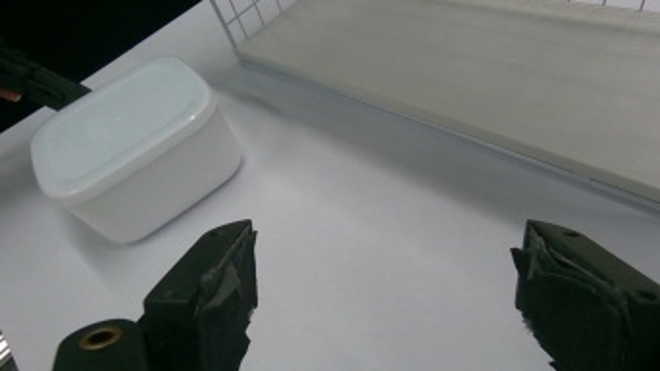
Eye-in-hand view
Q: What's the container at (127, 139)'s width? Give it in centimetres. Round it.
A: 12 cm
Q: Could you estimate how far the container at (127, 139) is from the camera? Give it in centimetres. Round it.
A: 27 cm
